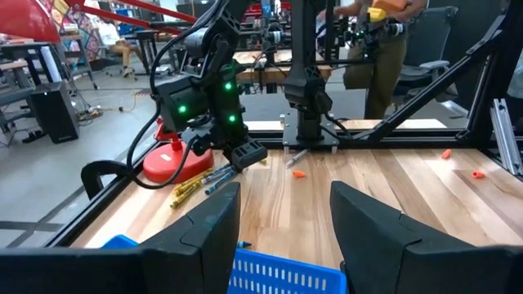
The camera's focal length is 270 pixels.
In the wrist camera view, aligning the jaws with the blue basket near <265, 273> takes a move of 0.008 meters to the left and 0.169 meters down.
Looking down the gripper's axis, the fingertips are behind the blue basket near <265, 273> by 0.125 meters.
